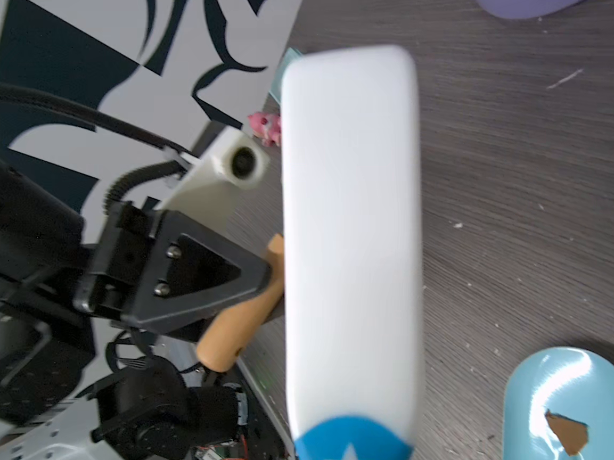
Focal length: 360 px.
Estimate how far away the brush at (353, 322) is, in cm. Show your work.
Actual size: about 3.0 cm
Opposite edges: (285, 324), (422, 321)
Size in pixels = sqrt((422 - 285)^2 + (324 - 321)^2) = 137 px
Distance = focal length * actual size / size in pixels = 360 * 3.0 / 137 = 7.9 cm
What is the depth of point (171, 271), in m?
0.20
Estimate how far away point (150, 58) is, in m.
0.49
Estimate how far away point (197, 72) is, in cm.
52.3
